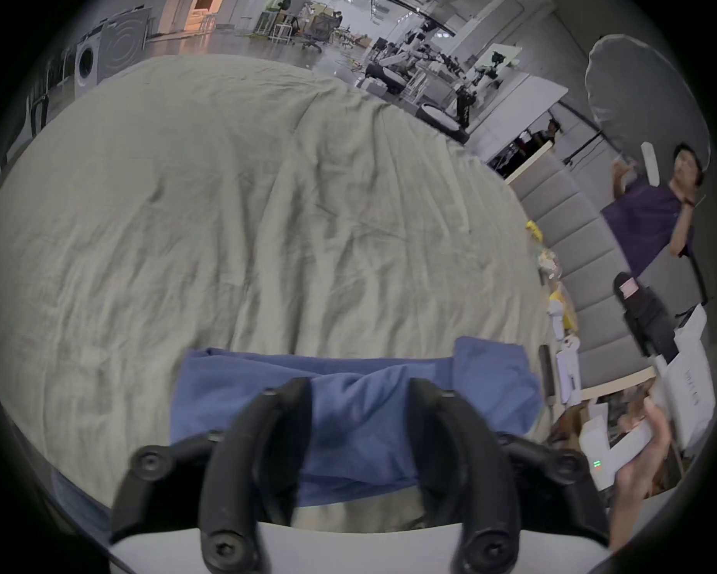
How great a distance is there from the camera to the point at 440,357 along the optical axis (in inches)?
10.07

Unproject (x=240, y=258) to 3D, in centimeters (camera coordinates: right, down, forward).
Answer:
(-11.3, -2.8, 19.2)

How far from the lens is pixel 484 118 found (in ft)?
7.560

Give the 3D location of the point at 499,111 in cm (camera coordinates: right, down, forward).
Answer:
(198.8, -248.7, 201.7)

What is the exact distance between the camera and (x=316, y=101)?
1.349ft

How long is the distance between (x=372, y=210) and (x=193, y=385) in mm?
300

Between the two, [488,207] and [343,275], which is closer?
[343,275]

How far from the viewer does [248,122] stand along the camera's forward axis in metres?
0.276

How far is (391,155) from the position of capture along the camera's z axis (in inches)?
16.74

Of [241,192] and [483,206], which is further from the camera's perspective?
[483,206]

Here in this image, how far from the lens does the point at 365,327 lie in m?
0.227

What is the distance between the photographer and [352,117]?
1.448 ft

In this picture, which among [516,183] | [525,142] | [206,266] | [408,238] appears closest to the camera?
[206,266]

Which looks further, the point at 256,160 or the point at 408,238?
the point at 408,238

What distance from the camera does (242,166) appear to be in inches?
9.20

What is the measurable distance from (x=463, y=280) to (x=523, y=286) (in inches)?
11.55

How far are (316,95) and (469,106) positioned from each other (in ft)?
8.734

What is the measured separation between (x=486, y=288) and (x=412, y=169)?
304mm

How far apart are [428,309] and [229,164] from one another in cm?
32.8

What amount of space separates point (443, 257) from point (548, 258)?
2.155 ft

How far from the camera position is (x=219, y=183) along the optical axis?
210mm

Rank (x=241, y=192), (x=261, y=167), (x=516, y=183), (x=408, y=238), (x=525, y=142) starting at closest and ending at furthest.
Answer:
(x=241, y=192)
(x=261, y=167)
(x=408, y=238)
(x=516, y=183)
(x=525, y=142)

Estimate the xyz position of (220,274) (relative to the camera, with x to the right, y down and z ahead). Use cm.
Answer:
(-12.6, -1.1, 17.7)
